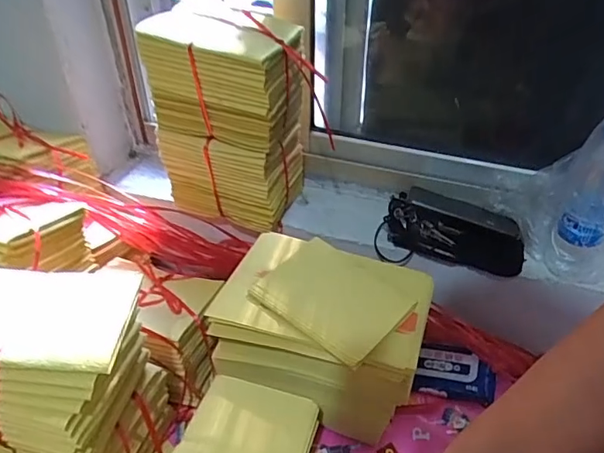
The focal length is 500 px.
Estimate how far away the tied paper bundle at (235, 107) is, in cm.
71.6
